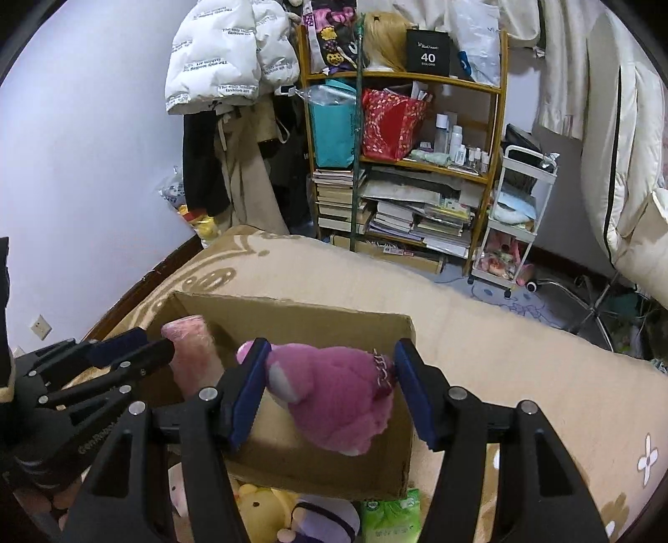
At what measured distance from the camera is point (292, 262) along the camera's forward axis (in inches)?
17.68

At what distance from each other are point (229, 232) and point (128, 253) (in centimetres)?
71.2

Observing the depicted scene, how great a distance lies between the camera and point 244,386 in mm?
77

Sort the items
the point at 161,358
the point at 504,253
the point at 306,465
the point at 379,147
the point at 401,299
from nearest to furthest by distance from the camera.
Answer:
the point at 161,358
the point at 306,465
the point at 401,299
the point at 379,147
the point at 504,253

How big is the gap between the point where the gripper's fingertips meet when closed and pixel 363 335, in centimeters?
10.4

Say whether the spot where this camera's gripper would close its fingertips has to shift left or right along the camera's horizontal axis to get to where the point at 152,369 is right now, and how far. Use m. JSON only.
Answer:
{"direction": "left", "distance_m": 0.117}

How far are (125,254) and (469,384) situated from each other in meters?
1.27

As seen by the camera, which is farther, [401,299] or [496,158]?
[496,158]

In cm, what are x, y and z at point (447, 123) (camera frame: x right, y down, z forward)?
(39.7, -53.5, 71.5)

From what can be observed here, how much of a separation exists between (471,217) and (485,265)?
0.677 feet

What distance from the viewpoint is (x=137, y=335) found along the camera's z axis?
0.512ft

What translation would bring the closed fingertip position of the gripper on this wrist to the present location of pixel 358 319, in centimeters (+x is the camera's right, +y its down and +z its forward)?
(2.0, -0.1, 8.6)

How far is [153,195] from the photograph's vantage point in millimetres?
894

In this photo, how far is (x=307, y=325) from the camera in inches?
9.20

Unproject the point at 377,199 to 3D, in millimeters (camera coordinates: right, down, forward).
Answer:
(168, -297, 949)

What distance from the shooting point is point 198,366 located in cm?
21.4

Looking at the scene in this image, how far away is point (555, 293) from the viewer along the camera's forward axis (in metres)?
0.83

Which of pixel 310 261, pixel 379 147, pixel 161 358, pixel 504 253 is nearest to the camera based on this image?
pixel 161 358

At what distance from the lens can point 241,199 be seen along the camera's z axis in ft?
3.33

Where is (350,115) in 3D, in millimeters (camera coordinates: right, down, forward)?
(56, -525, 722)

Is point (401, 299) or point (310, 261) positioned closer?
point (401, 299)

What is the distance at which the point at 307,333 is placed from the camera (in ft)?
0.79

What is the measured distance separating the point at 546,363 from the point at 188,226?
1.41 m

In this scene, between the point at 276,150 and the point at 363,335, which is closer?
the point at 363,335

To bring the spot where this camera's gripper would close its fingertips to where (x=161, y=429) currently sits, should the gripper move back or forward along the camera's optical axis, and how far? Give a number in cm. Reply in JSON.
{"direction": "back", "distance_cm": 7.3}

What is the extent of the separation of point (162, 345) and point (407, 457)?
17.7 centimetres

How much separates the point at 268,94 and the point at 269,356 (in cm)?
102.3
